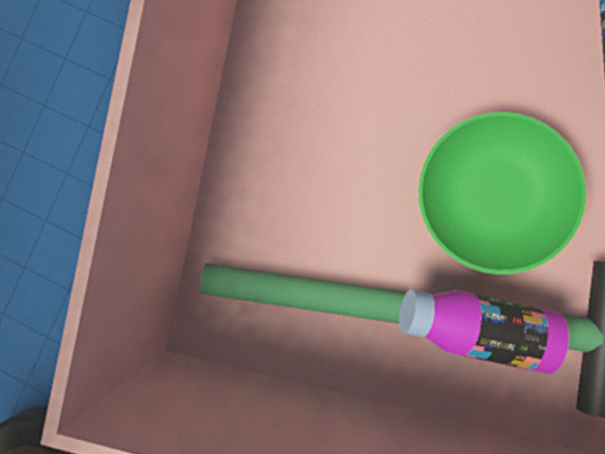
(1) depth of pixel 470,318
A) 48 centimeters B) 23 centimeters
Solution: A
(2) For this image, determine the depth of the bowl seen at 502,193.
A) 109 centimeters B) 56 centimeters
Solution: B
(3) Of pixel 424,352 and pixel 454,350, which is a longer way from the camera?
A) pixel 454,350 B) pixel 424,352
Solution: B
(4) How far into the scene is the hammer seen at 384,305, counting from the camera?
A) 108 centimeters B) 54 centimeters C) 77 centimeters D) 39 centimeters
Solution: B
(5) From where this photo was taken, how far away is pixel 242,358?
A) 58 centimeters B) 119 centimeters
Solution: A
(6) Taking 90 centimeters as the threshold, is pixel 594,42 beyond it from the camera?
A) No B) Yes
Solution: A
